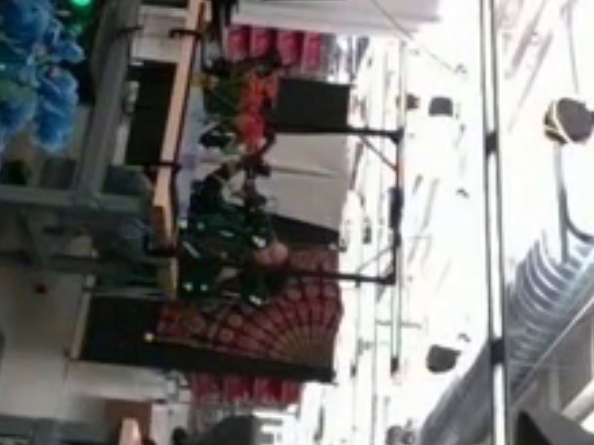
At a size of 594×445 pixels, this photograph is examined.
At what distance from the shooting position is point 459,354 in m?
4.927

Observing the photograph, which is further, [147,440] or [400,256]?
[400,256]

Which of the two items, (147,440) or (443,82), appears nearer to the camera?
(147,440)

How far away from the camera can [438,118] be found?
16.684ft

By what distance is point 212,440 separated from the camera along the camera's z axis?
89mm

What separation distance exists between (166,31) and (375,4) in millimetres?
1378

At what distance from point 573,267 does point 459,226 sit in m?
0.830

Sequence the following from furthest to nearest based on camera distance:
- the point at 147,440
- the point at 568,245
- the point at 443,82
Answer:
1. the point at 443,82
2. the point at 568,245
3. the point at 147,440

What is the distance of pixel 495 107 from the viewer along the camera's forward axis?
16.223ft

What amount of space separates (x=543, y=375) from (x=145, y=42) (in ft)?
9.256

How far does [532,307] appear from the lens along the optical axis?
4.674 metres

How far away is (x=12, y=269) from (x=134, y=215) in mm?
725

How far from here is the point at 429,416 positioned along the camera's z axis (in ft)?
16.106

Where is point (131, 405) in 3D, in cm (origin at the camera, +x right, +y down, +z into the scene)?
(-91.7, 101.8, 479.8)

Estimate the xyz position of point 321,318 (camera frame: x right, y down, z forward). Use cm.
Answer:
(13.3, 53.5, 480.8)

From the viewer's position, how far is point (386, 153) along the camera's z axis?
5.028 meters

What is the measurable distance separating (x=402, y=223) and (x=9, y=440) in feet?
8.303

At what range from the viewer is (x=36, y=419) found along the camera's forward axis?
332.0 cm

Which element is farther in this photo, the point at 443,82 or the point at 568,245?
the point at 443,82

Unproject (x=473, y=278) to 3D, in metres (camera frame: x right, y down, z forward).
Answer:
(0.992, 0.320, 4.946)

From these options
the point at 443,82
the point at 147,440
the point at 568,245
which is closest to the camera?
the point at 147,440

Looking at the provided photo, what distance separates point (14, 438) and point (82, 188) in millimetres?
1056

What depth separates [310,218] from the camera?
466.7 cm
